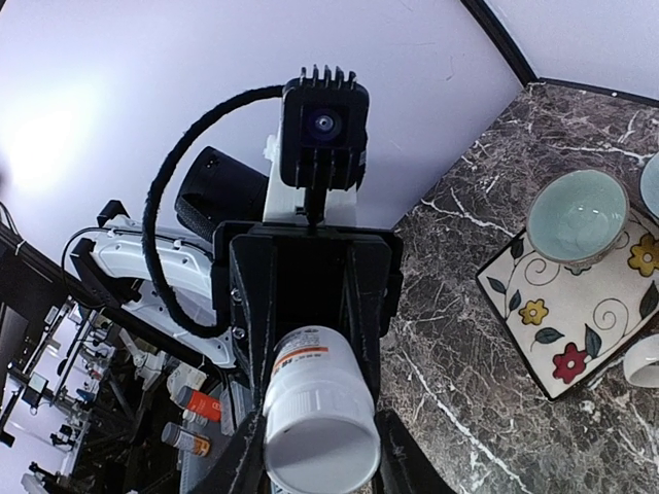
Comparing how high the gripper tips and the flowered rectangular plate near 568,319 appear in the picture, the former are lower.
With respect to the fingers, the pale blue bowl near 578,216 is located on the right.
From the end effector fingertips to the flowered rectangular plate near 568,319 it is 33 cm.
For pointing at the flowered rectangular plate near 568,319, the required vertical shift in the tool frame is down.
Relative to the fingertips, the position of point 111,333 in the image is higher.
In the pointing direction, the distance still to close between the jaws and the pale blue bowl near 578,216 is 24 cm.
